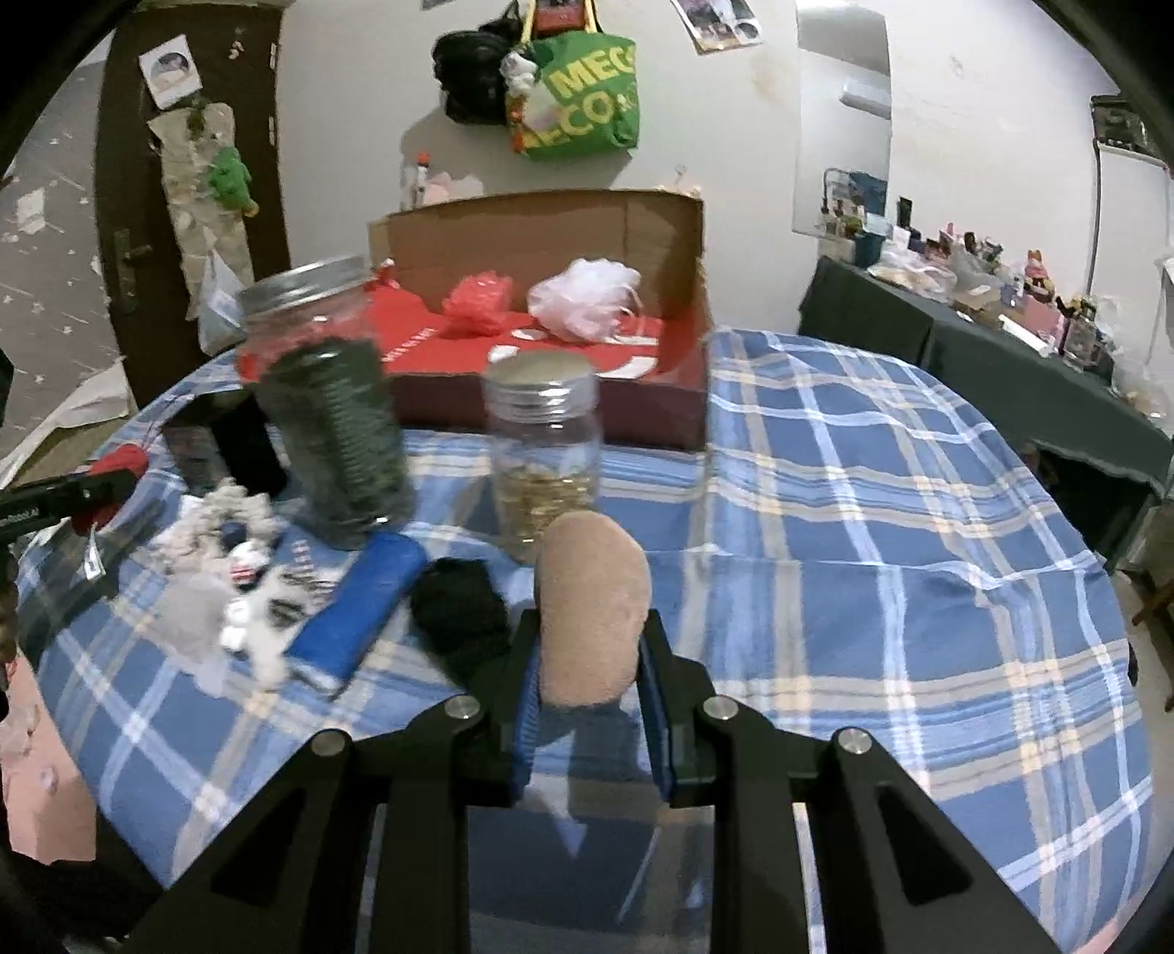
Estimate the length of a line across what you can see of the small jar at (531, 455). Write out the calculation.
Actual span ≈ 4.0 cm
Edge pixels: (492, 460), (600, 449)
Span in pixels = √((600 - 492)² + (460 - 449)²) = 109 px
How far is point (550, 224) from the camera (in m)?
0.396
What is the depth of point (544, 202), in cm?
38.2
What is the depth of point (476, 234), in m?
0.413
